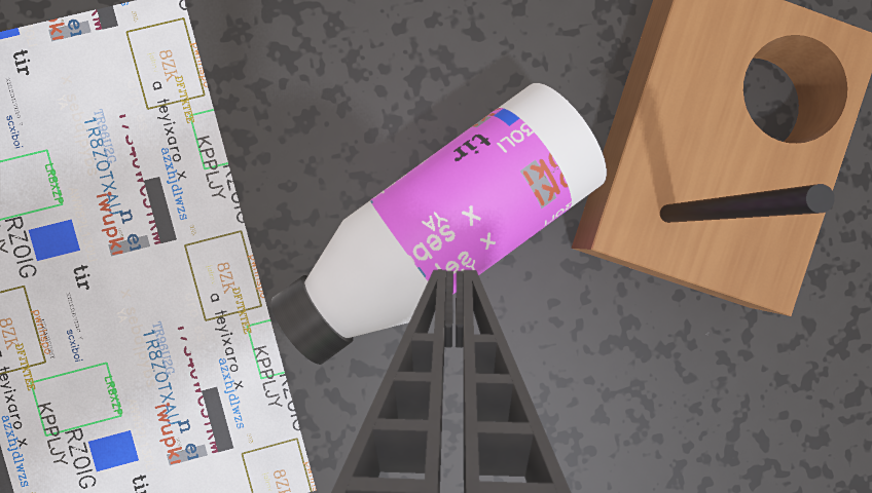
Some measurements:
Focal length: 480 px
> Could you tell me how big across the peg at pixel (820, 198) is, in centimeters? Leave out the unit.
0.7
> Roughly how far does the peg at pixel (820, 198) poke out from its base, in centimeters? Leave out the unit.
6.7
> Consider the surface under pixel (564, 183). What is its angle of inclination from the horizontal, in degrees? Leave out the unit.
33
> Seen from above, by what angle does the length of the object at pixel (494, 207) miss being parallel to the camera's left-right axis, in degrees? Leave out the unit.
36
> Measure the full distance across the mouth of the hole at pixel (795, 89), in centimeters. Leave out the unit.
4.1
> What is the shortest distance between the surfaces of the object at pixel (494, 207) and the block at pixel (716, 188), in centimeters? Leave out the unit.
0.5
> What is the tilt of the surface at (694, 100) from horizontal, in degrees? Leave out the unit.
0
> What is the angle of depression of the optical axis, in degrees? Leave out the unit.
87
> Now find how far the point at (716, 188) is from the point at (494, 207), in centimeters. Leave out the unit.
9.0
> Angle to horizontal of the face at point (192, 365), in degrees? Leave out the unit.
0
